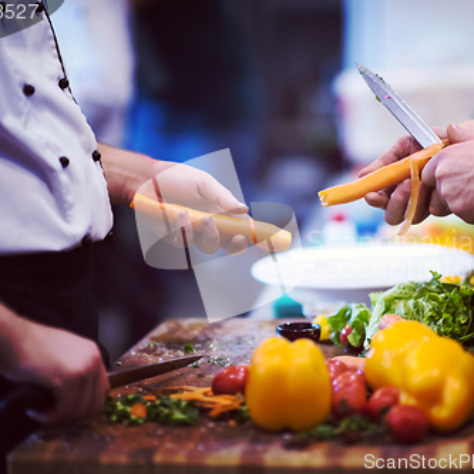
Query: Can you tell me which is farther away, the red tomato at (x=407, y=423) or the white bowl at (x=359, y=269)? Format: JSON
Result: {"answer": "white bowl"}
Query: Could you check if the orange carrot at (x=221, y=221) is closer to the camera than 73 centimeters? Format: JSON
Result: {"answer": false}
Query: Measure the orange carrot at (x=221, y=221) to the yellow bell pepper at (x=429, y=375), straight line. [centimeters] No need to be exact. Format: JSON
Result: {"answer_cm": 33}
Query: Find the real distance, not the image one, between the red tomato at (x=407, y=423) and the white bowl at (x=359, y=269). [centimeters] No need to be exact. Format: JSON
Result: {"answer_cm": 55}
